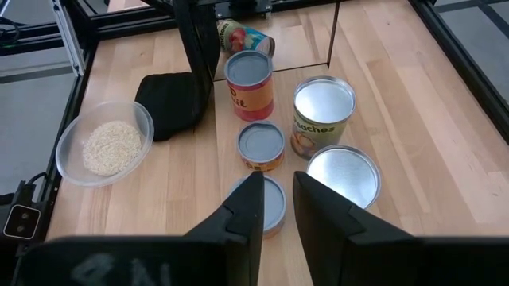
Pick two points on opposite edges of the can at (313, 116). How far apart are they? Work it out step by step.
Actual size ≈ 5.7 cm
Endpoints: (294, 115), (347, 120)
Size in pixels = sqrt((347 - 294)^2 + (120 - 115)^2) = 53 px
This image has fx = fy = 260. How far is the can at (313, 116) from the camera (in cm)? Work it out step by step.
Distance = focal length * actual size / size in pixels = 260 * 5.7 / 53 = 28.0 cm
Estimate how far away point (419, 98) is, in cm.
44.5
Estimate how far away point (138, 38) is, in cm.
60.0
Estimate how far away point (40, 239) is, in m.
0.386
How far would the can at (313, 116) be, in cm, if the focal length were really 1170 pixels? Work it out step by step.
Distance = focal length * actual size / size in pixels = 1170 * 5.7 / 53 = 125.8 cm
